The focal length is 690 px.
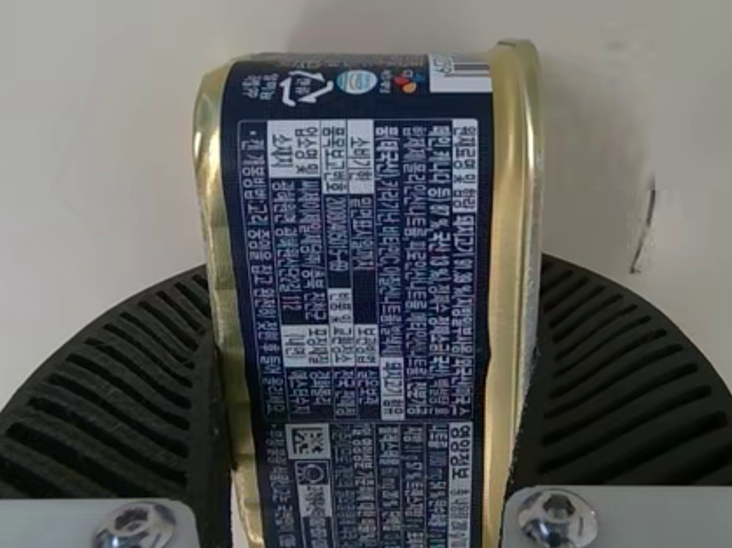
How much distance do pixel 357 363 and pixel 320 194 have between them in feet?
0.092

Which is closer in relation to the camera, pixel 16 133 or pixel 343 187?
pixel 343 187

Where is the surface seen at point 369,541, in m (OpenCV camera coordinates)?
(0.001, 0.048, 0.122)

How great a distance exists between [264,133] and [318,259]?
0.71 inches

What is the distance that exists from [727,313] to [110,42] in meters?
0.155

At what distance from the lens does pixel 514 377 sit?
10.0 centimetres

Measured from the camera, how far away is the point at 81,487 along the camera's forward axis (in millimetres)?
79

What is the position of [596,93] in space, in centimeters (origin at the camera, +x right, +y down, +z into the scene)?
(5.0, -3.9, 14.5)

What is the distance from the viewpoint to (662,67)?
0.143 metres

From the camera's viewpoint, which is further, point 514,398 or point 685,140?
point 685,140

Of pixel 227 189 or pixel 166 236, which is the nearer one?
pixel 227 189

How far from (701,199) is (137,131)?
12.8 centimetres

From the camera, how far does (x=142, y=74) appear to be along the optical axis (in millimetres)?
148

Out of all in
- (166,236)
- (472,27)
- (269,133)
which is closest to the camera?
(269,133)

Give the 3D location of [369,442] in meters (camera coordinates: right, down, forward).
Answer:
(0.001, 0.028, 0.113)

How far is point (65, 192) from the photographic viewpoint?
158 millimetres

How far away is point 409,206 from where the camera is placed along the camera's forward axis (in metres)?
0.092

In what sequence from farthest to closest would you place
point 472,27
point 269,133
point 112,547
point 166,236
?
point 166,236, point 472,27, point 269,133, point 112,547

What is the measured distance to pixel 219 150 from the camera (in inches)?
3.60

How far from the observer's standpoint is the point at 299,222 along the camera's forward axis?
93 millimetres

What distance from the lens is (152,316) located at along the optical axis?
11.0 centimetres
